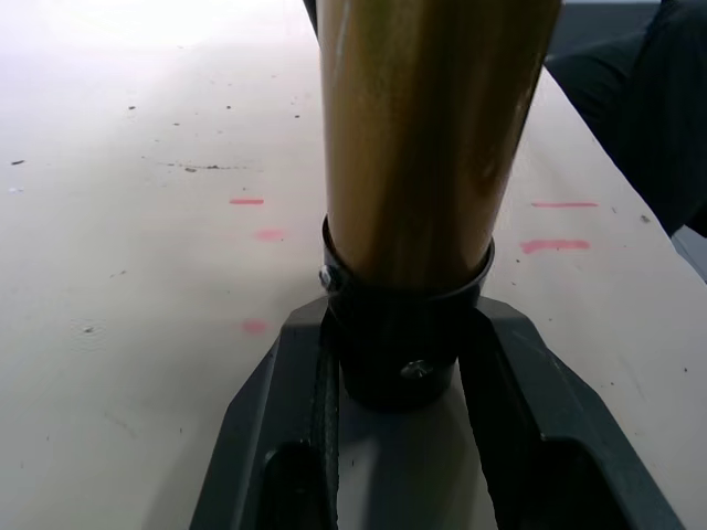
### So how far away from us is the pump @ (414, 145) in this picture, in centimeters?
Approximately 5 centimeters

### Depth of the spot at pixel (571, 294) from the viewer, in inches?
Approximately 5 inches

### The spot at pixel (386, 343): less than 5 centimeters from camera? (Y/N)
N

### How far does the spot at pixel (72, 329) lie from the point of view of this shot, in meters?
Approximately 0.11 meters

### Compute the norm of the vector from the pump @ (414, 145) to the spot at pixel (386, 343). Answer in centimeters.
Approximately 4 centimeters

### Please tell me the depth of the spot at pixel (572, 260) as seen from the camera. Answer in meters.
Approximately 0.13 meters

